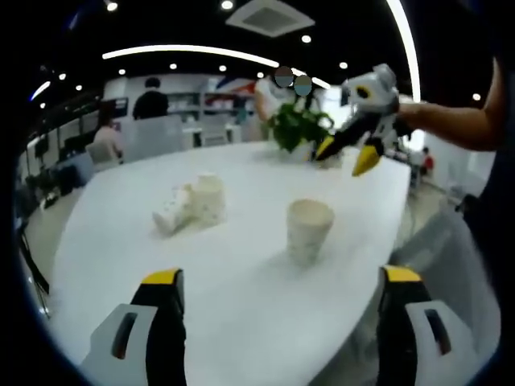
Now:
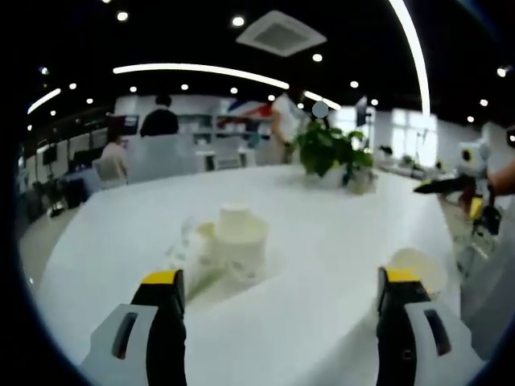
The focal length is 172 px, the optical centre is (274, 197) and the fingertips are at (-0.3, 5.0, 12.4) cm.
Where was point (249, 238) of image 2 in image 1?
[213, 189]
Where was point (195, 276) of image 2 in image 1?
[179, 217]
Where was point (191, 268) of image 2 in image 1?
[177, 210]
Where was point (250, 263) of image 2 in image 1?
[213, 206]
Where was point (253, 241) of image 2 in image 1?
[215, 191]
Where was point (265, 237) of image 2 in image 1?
[223, 189]
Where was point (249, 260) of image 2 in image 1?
[213, 204]
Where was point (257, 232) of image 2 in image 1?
[218, 187]
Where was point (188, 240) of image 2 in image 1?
[176, 193]
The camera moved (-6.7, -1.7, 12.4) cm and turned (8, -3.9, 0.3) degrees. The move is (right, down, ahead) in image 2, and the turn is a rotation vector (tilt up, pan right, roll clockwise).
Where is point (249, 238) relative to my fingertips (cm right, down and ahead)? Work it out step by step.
Match in image 1: (213, 189)
Lens distortion: small
Without the rotation = (213, 189) rotated by (-8, 3.9, -0.3) degrees = (226, 213)
Shift in y = 213 - 238 = -25 px
Pixels from centre = 213 - 197 = 16 px
Depth = (focal length × move down - pixels from centre × move ahead) / shift = (172 × (-1.7) - 16 × 12.4) / (-25) = (-292.4 - 198.4) / (-25) = -490.8 / (-25) = 19.6 cm
Right of the camera = (x - centre x) × depth / focal length = (249 - 274) × 19.6 / 172 = -2.8 cm
Down from the camera = (y - centre y) × depth / focal length = (238 - 197) × 19.6 / 172 = 4.7 cm
From the fingertips = (right, down, depth) - fingertips = (-2.8, 4.7, 19.6) - (-0.3, 5.0, 12.4) = (-2.5, -0.3, 7.2) cm
If I closed now, would that point be between the fingertips? no
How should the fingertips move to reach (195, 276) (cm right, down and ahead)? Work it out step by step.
Match in image 1: (179, 217)
Lens distortion: too large to triangulate
Depth ≈ 18.2 cm
Right of the camera ≈ -9.8 cm
Down from the camera ≈ 9.8 cm
From the fingertips = (right, down, depth) - fingertips = (-9.8, 9.8, 18.2) - (-0.3, 5.0, 12.4) = (-9.5, 4.8, 5.8) cm
If I closed now, would that point be between the fingertips? no
